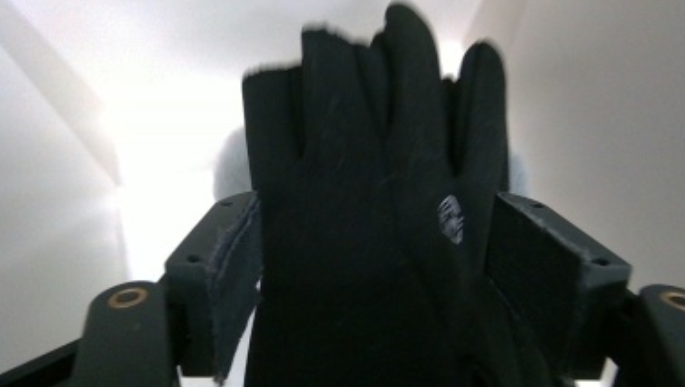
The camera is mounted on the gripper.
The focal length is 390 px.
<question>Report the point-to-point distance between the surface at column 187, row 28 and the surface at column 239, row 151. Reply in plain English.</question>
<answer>Measured in 3D, the distance from the surface at column 187, row 28 to the surface at column 239, row 151 is 6.7 centimeters.</answer>
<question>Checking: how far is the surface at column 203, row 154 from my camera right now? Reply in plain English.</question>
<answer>Looking through the camera, the surface at column 203, row 154 is about 21.8 centimeters away.</answer>
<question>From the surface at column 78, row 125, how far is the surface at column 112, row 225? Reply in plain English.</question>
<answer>The distance separating the surface at column 78, row 125 and the surface at column 112, row 225 is roughly 5.1 centimeters.</answer>
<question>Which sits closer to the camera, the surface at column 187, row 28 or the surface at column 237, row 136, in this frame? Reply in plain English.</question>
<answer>In the depth comparison of the surface at column 187, row 28 and the surface at column 237, row 136, the closer one is the surface at column 187, row 28.</answer>
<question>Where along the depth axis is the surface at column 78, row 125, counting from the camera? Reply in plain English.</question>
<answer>The distance between the lens and the surface at column 78, row 125 is 18.2 centimeters.</answer>
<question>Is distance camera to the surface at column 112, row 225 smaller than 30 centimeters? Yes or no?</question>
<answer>Yes</answer>
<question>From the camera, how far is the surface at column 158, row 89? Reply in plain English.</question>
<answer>Seen from the camera, the surface at column 158, row 89 lies at a depth of 21.2 centimeters.</answer>
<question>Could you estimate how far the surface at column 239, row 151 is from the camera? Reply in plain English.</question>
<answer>The depth of the surface at column 239, row 151 is 21.9 centimeters.</answer>
